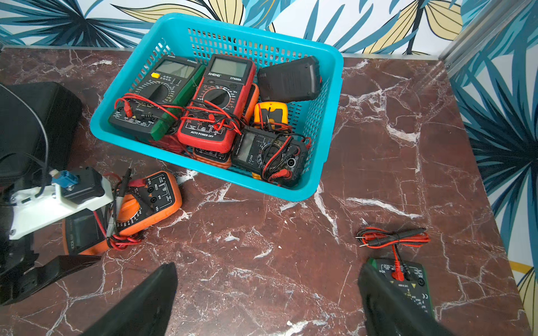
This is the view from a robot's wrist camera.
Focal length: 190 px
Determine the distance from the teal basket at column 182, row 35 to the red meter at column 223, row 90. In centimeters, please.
approx 16.2 centimeters
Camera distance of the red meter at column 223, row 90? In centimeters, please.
I'd estimate 33.3 centimeters.
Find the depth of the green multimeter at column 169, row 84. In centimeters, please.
32.0 centimeters or so.
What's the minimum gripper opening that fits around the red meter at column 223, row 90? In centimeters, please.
8.7 centimeters wide.
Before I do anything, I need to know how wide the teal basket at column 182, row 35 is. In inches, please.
I'd say 14.2 inches.
